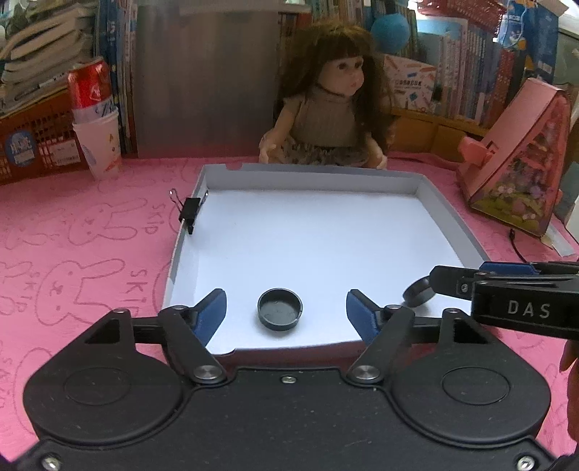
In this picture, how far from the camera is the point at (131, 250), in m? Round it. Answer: Around 0.24 m.
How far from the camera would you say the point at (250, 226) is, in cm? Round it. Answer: Around 28 cm.
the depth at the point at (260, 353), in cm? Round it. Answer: Around 15 cm.
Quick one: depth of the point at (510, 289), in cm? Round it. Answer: Around 10 cm.
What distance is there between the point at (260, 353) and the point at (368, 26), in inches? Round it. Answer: Around 20 in.
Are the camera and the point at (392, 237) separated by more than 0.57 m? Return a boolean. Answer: False
